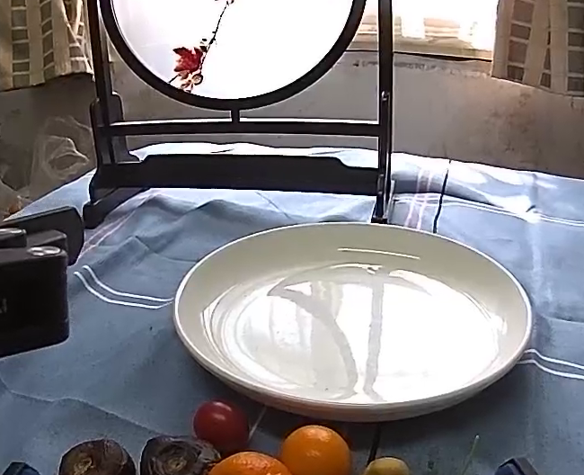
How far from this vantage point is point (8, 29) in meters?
1.177

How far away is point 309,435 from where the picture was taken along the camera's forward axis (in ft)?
0.854

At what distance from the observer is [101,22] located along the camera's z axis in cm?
60.6

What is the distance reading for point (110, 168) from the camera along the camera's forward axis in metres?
0.674

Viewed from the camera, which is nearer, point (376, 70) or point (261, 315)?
point (261, 315)

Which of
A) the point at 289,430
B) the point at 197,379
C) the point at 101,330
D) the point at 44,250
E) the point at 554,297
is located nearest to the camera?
the point at 44,250

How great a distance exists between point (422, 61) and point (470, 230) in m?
0.743

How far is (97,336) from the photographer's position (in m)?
0.402

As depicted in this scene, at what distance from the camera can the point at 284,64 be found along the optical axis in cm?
59.5

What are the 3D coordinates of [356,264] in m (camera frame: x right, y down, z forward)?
(0.056, 0.023, 0.485)

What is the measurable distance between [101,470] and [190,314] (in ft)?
0.488

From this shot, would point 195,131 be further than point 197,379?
Yes

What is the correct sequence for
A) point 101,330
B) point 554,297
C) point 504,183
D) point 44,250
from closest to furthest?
1. point 44,250
2. point 101,330
3. point 554,297
4. point 504,183

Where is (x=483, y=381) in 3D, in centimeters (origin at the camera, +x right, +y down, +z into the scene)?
(10.9, 7.9, 29.2)

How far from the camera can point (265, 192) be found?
27.71 inches

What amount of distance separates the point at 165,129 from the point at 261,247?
248mm

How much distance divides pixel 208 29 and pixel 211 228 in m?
0.227

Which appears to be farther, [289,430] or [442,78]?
[442,78]

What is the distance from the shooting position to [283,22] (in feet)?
1.894

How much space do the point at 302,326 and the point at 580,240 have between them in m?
0.352

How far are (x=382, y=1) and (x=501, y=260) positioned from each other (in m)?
0.288

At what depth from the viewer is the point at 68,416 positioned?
12.31 inches

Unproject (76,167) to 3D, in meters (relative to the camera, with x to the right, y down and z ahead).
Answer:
(-0.540, -0.187, 1.324)
